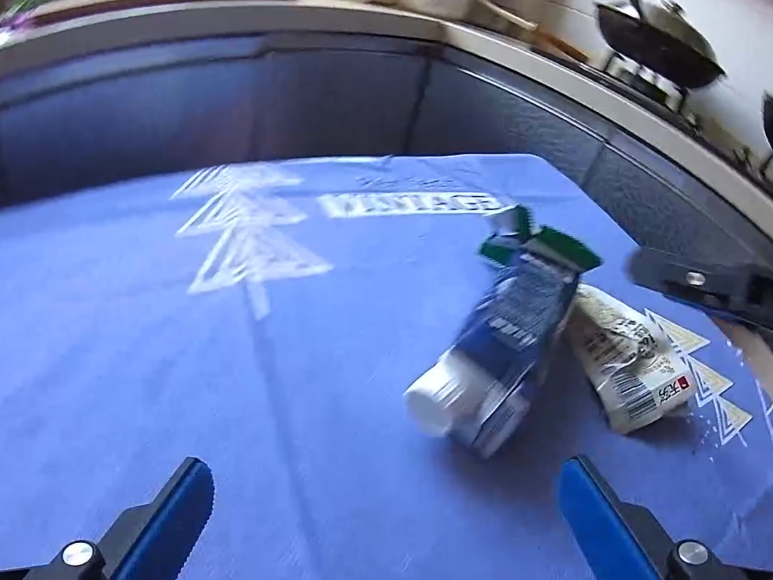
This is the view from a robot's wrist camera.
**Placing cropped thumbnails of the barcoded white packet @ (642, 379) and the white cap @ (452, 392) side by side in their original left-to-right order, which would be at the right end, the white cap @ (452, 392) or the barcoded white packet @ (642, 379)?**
the barcoded white packet

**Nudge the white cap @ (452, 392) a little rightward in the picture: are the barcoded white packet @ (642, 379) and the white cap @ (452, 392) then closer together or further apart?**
closer together

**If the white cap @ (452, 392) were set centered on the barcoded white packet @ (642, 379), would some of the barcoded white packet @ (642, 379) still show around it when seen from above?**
yes

